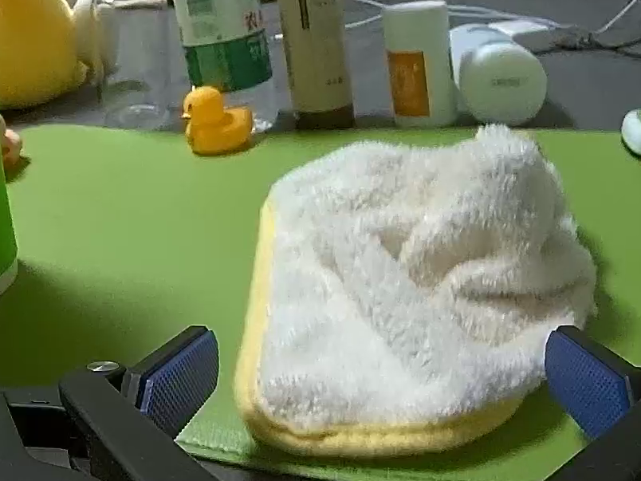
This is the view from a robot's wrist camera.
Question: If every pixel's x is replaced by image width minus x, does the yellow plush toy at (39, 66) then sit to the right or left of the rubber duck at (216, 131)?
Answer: Right.

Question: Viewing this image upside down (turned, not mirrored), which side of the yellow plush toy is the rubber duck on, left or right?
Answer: Left.

